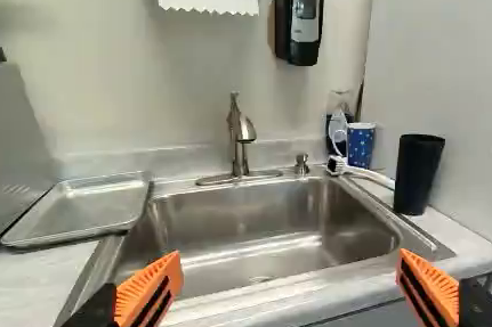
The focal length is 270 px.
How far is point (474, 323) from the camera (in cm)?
11.2
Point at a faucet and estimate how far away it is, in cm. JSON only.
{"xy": [242, 130], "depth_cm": 57.7}
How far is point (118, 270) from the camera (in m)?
0.472
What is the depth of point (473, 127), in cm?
53.1
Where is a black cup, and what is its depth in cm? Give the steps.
Location: (419, 150)
Edge pixels: (396, 172), (434, 176)
Span in pixels = sqrt((434 - 396)^2 + (176 - 172)^2) = 38 px
Real span: about 7.9 cm
Depth = focal length * real span / span in pixels = 270 * 7.9 / 38 = 56.1 cm
